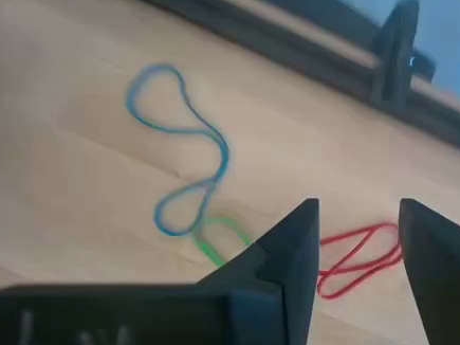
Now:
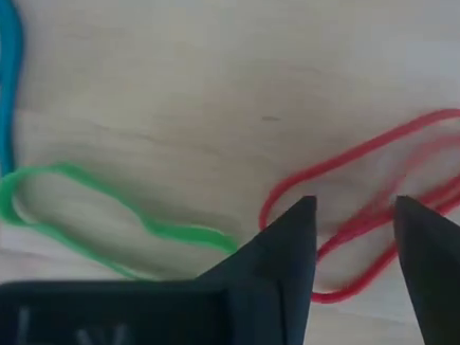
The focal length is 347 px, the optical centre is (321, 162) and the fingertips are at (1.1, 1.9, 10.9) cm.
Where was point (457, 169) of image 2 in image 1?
[387, 249]
